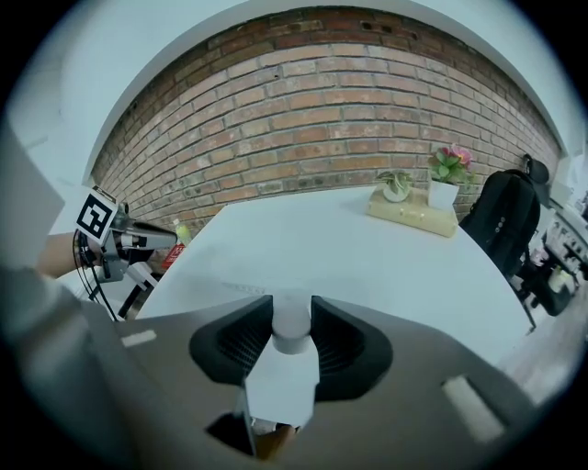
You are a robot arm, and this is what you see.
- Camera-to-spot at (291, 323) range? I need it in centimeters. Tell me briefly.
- It's about 10.1 centimetres away.
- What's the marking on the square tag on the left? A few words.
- Black and white fiducial pattern
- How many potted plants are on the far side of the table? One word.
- Two
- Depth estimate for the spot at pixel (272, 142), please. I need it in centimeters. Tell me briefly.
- Approximately 44.8 centimetres.
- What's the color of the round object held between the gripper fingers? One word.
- White
